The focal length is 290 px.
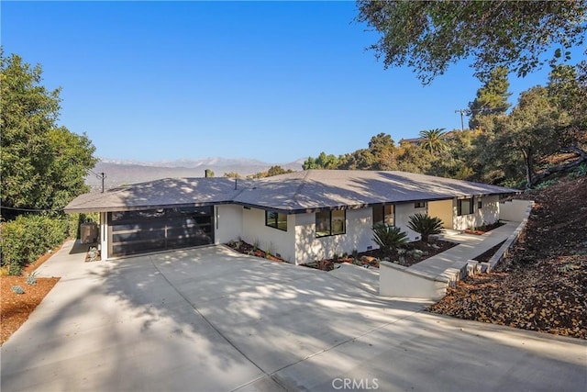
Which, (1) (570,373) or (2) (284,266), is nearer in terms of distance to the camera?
(1) (570,373)

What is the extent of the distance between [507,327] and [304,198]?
7068 millimetres

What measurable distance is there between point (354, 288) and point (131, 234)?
30.0ft

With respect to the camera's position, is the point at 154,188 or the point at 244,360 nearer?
the point at 244,360

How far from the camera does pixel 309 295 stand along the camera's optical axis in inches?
286

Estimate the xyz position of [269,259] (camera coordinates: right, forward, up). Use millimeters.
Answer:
(-917, 11125, -2388)

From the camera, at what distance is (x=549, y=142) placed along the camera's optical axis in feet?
66.2

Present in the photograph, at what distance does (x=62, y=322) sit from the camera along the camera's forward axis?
5848mm

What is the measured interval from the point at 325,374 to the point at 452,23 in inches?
231

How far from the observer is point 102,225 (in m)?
11.5

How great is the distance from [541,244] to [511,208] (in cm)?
995

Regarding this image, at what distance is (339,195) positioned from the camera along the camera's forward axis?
38.2ft

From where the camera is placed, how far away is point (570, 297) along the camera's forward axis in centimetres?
466

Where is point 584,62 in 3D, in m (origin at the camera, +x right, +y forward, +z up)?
(7.22, 7.31, 3.30)

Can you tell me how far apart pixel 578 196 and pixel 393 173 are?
30.7 ft

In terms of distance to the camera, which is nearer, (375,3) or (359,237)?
(375,3)

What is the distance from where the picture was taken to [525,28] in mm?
5457

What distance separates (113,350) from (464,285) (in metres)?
7.07

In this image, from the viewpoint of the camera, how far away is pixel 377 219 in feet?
41.1

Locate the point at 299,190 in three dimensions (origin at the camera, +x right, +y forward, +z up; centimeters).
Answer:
(24, 1177, 22)

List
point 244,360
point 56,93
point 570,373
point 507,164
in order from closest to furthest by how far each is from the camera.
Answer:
point 570,373 < point 244,360 < point 56,93 < point 507,164

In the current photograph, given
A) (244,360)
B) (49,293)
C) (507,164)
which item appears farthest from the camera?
(507,164)

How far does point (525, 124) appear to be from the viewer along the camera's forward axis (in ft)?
68.3
